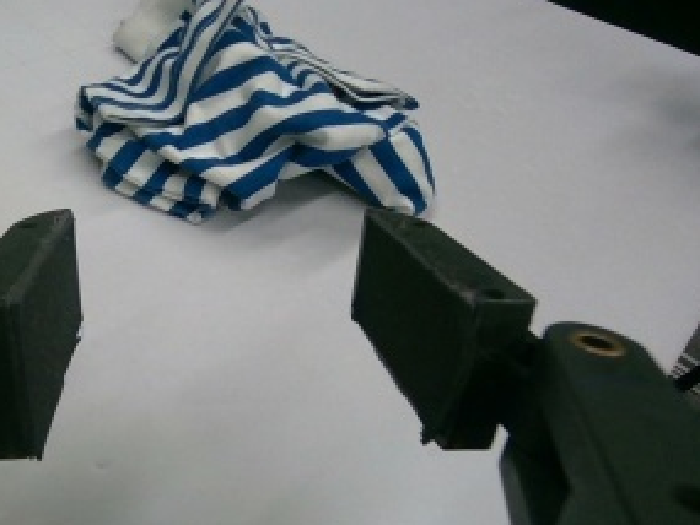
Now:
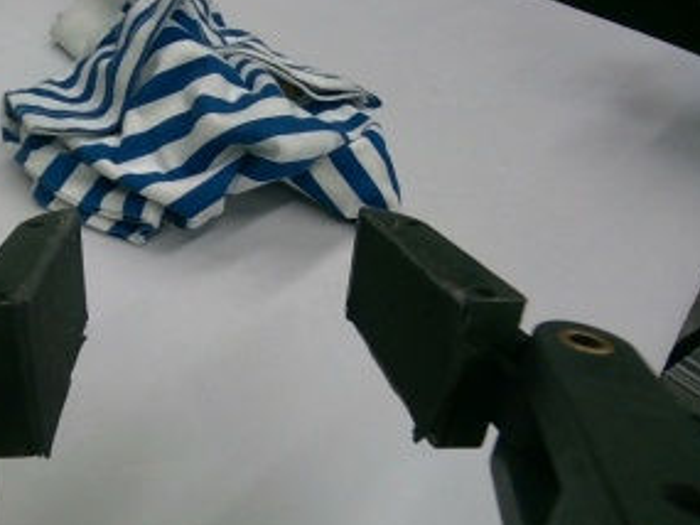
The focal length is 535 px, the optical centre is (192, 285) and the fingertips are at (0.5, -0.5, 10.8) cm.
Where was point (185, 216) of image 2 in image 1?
[240, 197]
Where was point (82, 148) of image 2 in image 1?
[149, 136]
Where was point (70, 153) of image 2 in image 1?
[137, 140]
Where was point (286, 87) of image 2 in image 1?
[332, 87]
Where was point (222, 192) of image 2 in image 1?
[274, 177]
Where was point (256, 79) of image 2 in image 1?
[306, 78]
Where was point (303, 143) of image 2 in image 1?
[348, 134]
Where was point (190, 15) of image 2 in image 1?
[247, 22]
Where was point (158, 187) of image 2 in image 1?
[217, 170]
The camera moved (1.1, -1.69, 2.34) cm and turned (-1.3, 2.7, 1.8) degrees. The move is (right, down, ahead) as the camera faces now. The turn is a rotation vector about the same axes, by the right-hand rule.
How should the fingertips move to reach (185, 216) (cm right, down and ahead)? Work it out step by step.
Same point in image 1: (240, 197)
Lens distortion: small
Without the rotation = (240, 197) rotated by (1.3, -2.7, -1.8) degrees = (212, 184)
Parallax in y = 184 - 216 = -32 px
Pixels from centre = 184 - 285 = -101 px
Depth = (focal length · move down - pixels from centre · move ahead) / parallax = (535 · (-1.69) - (-101) · 2.34) / (-32) = (-904.15 - (-236.34)) / (-32) = -667.81 / (-32) = 20.9 cm
Right of the camera = (x - centre x) · depth / focal length = (185 - 192) · 20.9 / 535 = -0.3 cm
Down from the camera = (y - centre y) · depth / focal length = (216 - 285) · 20.9 / 535 = -2.7 cm
From the fingertips = (right, down, depth) - fingertips = (-0.3, -2.7, 20.9) - (0.5, -0.5, 10.8) = (-0.8, -2.2, 10.1) cm
Between the fingers? no
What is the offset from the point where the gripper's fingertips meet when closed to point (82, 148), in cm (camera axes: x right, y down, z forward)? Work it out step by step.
Same point in image 1: (149, 136)
Lens distortion: small
Without the rotation = (149, 136) rotated by (1.3, -2.7, -1.8) degrees = (118, 124)
Parallax in x = 118 - 82 = 36 px
Pixels from centre = 118 - 192 = -74 px
Depth = (focal length · move right - pixels from centre · move ahead) / parallax = (535 · 1.1 - (-74) · 2.34) / 36 = (588.5 - (-173.16)) / 36 = 761.66 / 36 = 21.2 cm
Right of the camera = (x - centre x) · depth / focal length = (82 - 192) · 21.2 / 535 = -4.4 cm
Down from the camera = (y - centre y) · depth / focal length = (148 - 285) · 21.2 / 535 = -5.4 cm
From the fingertips = (right, down, depth) - fingertips = (-4.4, -5.4, 21.2) - (0.5, -0.5, 10.8) = (-4.9, -4.9, 10.4) cm
Between the fingers? no
